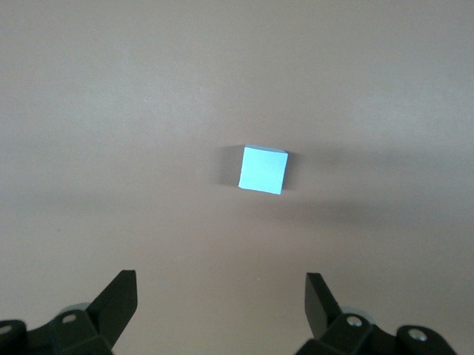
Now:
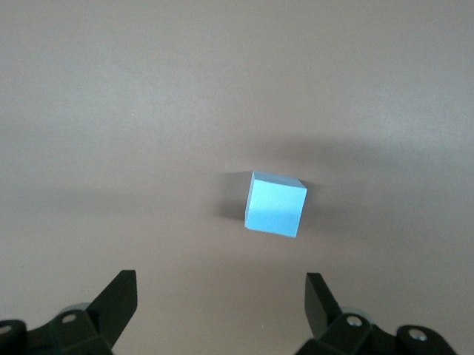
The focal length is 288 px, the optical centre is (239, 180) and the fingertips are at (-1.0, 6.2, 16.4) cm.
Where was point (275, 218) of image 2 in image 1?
[263, 179]
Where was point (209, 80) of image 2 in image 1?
[209, 70]
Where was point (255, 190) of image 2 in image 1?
[246, 156]
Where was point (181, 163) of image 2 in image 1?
[185, 139]
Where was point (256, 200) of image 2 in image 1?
[247, 164]
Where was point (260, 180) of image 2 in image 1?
[249, 148]
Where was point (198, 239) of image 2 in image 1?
[200, 200]
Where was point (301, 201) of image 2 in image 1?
[283, 163]
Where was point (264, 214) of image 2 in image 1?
[253, 176]
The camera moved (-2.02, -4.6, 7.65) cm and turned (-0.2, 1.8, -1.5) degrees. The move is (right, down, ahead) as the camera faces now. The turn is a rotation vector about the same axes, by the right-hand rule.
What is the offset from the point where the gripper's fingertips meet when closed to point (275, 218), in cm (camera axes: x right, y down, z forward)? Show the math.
In image 1: (263, 179)
Lens distortion: small
Corrected for the turn = (263, 179) rotated by (0.2, -1.8, 1.5) degrees = (254, 179)
Disparity in y = 179 − 218 = -39 px
Pixels from centre = 179 − 180 = -1 px
Depth = (focal length × move down − pixels from centre × move ahead) ÷ disparity = (288 × (-4.6) − (-1) × 7.65) ÷ (-39) = (-1324.8 − (-7.65)) ÷ (-39) = -1317.15 ÷ (-39) = 33.8 cm
Right of the camera = (x − centre x) × depth ÷ focal length = (275 − 239) × 33.8 ÷ 288 = 4.2 cm
Down from the camera = (y − centre y) × depth ÷ focal length = (218 − 180) × 33.8 ÷ 288 = 4.5 cm
Offset = (right, down, depth) − fingertips = (4.2, 4.5, 33.8) − (-1.0, 6.2, 16.4) = (5.2, -1.7, 17.4) cm
Between the fingers? no
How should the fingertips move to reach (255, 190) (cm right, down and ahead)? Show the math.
In image 1: (246, 156)
Lens distortion: small
Corrected for the turn = (246, 156) rotated by (0.2, -1.8, 1.5) degrees = (238, 155)
Disparity in y = 155 − 190 = -35 px
Pixels from centre = 155 − 180 = -25 px
Depth = (focal length × move down − pixels from centre × move ahead) ÷ disparity = (288 × (-4.6) − (-25) × 7.65) ÷ (-35) = (-1324.8 − (-191.25)) ÷ (-35) = -1133.55 ÷ (-35) = 32.4 cm
Right of the camera = (x − centre x) × depth ÷ focal length = (255 − 239) × 32.4 ÷ 288 = 1.8 cm
Down from the camera = (y − centre y) × depth ÷ focal length = (190 − 180) × 32.4 ÷ 288 = 1.1 cm
Offset = (right, down, depth) − fingertips = (1.8, 1.1, 32.4) − (-1.0, 6.2, 16.4) = (2.8, -5.1, 16.0) cm
Between the fingers? no
